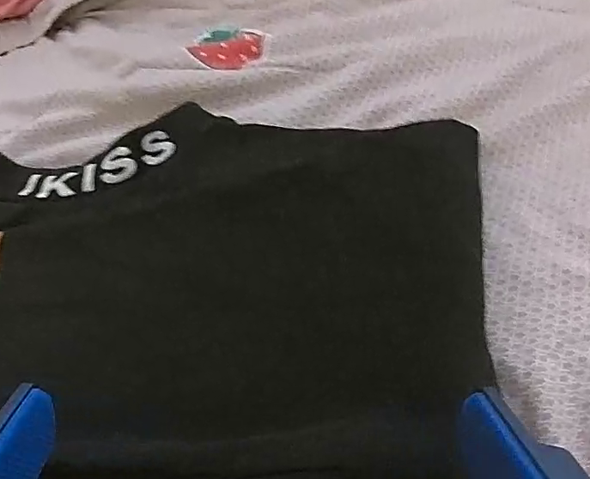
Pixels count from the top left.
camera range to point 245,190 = 9.5 in
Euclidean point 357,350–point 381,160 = 3.4 in
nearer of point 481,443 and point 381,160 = point 481,443
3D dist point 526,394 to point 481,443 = 2.8 in
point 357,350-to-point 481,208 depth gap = 1.1 in
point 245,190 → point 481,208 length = 4.2 in
